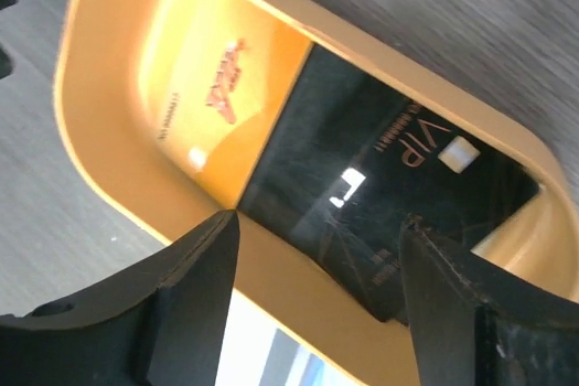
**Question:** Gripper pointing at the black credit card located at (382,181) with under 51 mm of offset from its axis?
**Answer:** Yes

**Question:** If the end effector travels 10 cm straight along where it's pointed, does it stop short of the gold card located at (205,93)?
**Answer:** No

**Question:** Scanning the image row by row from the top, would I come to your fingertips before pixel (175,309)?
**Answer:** Yes

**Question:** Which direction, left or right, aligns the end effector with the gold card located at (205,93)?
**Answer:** left

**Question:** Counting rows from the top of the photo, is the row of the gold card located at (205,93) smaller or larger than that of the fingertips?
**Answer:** Smaller

